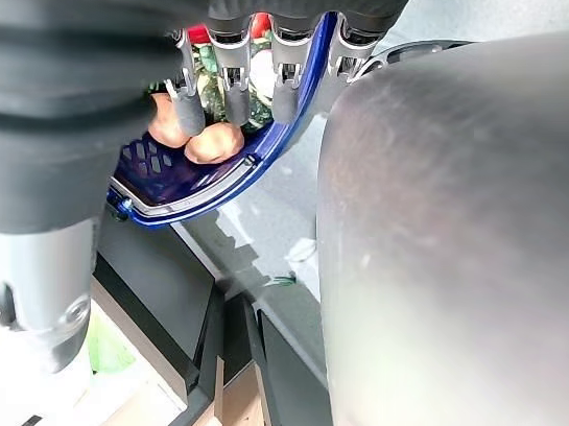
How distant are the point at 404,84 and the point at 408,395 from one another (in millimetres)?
106

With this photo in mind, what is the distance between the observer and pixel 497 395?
0.243 feet

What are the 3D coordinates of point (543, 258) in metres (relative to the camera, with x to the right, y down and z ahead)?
(0.057, 0.010, 0.078)

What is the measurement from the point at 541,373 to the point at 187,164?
0.470 metres

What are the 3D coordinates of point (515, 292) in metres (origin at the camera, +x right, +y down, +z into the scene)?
(0.051, 0.018, 0.078)

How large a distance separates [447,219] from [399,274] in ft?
0.064

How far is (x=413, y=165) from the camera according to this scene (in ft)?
0.358

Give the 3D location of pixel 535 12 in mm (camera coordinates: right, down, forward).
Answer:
(446, -359, 634)

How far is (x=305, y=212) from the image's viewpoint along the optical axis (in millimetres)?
759

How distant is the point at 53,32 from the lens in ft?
0.127

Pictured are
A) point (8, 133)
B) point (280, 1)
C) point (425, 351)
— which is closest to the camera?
point (8, 133)

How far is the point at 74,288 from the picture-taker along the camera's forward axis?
0.211ft

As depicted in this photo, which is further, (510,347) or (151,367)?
(151,367)

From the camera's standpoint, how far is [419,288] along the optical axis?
0.092 metres

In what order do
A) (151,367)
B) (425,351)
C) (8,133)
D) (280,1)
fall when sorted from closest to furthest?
(8,133) < (280,1) < (425,351) < (151,367)

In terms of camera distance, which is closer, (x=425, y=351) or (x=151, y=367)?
(x=425, y=351)

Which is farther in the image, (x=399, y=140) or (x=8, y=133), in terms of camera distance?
(x=399, y=140)

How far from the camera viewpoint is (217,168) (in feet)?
1.534

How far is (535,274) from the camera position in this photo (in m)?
0.078

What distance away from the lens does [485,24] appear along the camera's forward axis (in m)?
0.645

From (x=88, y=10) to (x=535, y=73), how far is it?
5.12 inches

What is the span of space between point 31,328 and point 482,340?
9.6 cm

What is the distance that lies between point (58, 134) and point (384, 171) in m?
0.097
